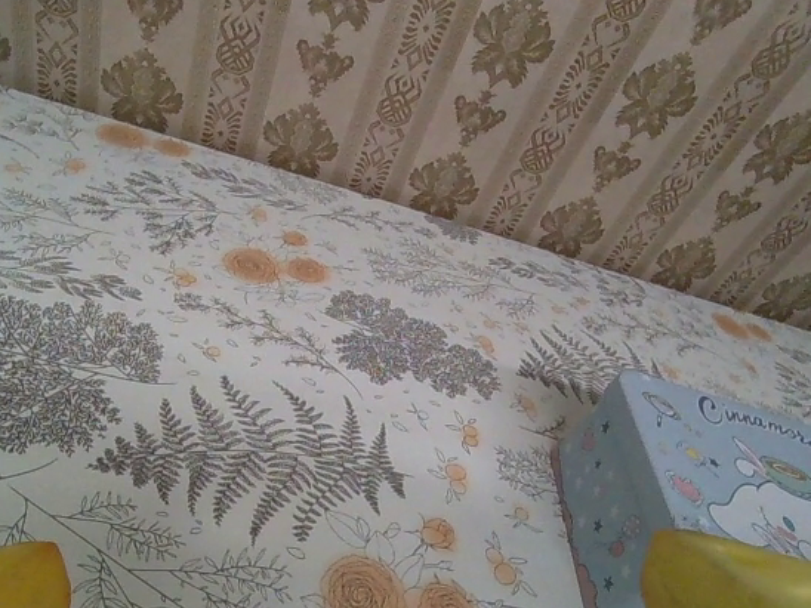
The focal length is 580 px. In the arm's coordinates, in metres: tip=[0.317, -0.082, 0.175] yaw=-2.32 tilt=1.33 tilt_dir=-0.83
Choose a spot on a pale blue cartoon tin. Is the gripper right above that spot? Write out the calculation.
Pale blue cartoon tin: pixel (665, 456)
Going straight down, the gripper lands: below the image
Gap right in the image ~ 0.191 m
Gap up in the image ~ 0.132 m
Image right, in the arm's axes = (cos(yaw), sin(yaw)) = (cos(-2.32), sin(-2.32)) = (-0.681, -0.732)
Image up, in the arm's axes = (-sin(yaw), cos(yaw)) = (0.732, -0.681)
Move = gap right * image right + gap up * image up = 0.191 * (-0.681, -0.732) + 0.132 * (0.732, -0.681) = (-0.033, -0.230) m
Goal = tip + move = (0.317, -0.082) + (-0.033, -0.230) = (0.284, -0.312) m
Distance to move = sqrt((-0.033)**2 + (-0.230)**2) = 0.232 m
Lined up (within 0.02 m)? 0.232 >= 0.02, so no
